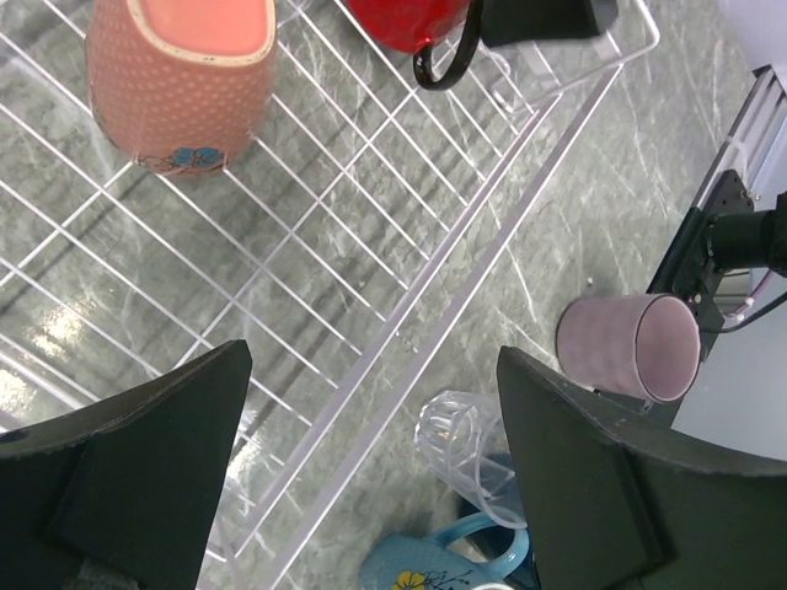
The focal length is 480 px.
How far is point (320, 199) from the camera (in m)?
0.337
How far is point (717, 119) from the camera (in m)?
0.585
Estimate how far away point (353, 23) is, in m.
0.353
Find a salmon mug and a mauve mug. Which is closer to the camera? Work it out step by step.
Salmon mug: pixel (178, 68), depth: about 16.3 cm
Mauve mug: pixel (632, 344), depth: about 37.2 cm
Depths: 16.3 < 37.2
Closer to the camera: salmon mug
